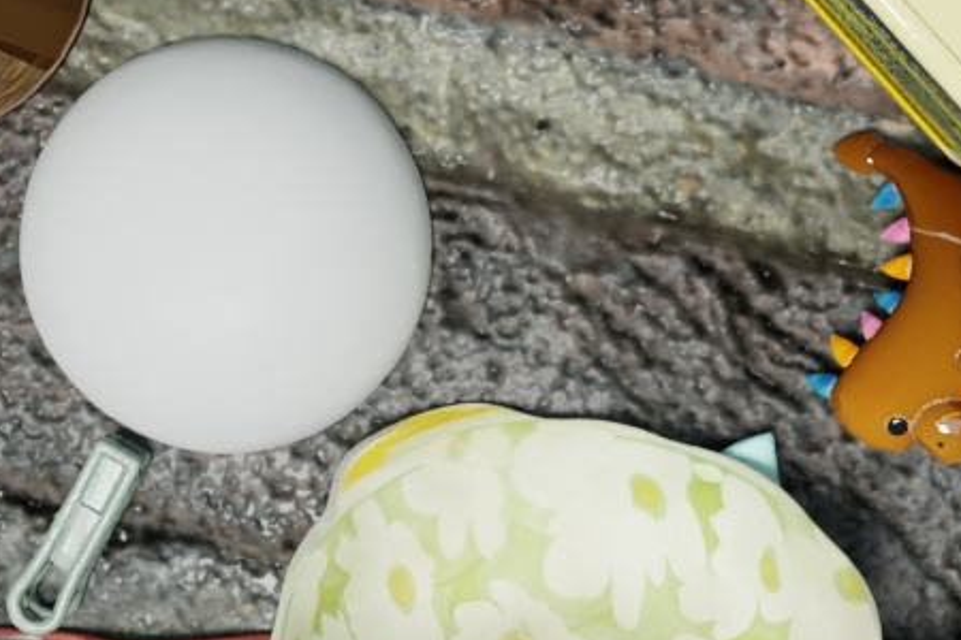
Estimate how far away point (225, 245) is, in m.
0.662
